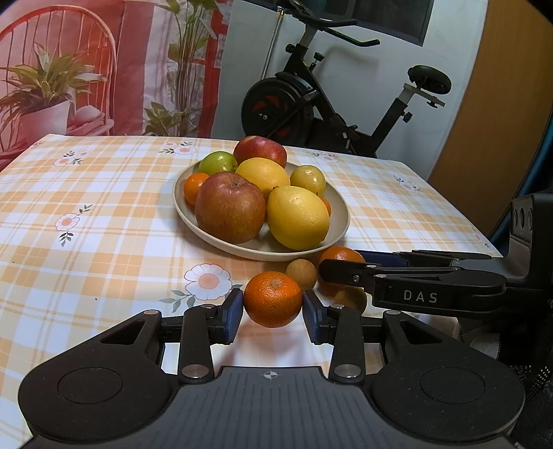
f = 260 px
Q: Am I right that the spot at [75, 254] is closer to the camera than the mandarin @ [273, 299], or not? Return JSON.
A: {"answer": false}
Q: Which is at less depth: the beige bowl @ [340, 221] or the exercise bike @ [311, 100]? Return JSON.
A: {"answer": "beige bowl"}
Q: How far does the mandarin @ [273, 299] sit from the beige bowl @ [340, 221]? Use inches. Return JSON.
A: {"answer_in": 6}
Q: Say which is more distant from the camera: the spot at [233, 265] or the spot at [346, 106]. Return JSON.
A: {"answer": "spot at [346, 106]"}
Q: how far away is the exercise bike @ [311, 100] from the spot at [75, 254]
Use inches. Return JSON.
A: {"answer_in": 49}
